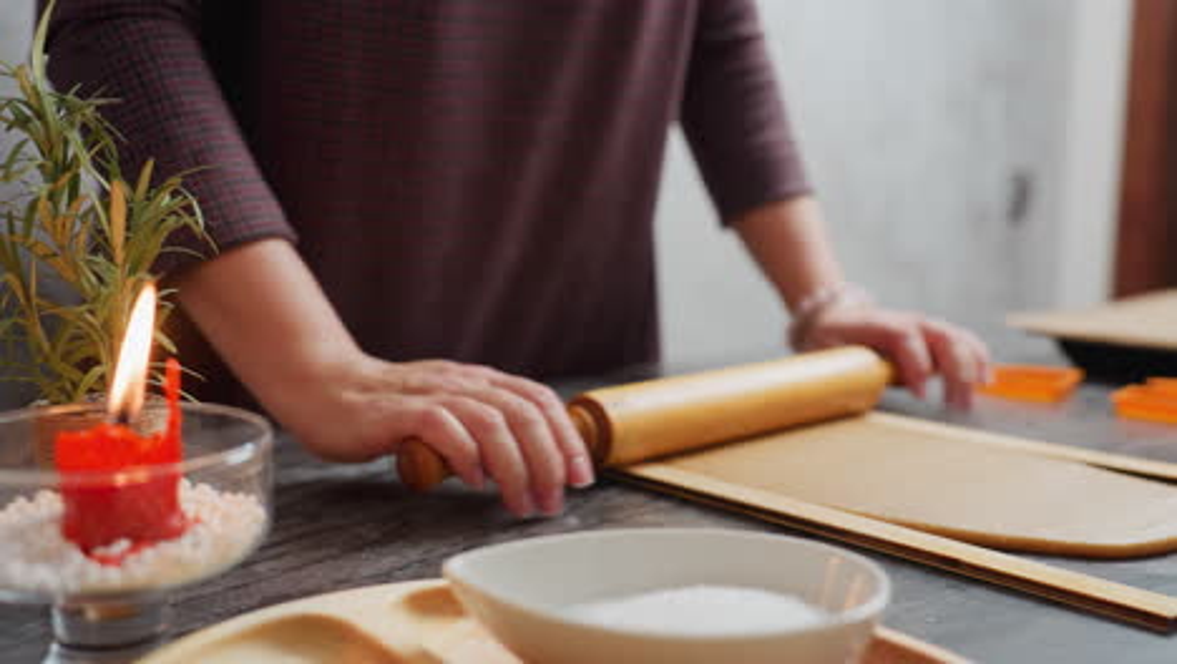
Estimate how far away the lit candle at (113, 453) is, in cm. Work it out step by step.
Endpoints: (144, 283), (160, 542)
Actual size ≈ 10.6 cm
Size in the image = √((160 - 144)² + (542 - 283)²) = 259 px
Focal length ≈ 1180 px
Depth = focal length · actual size / size in the image = 1180 · 10.6 / 259 = 48.3 cm
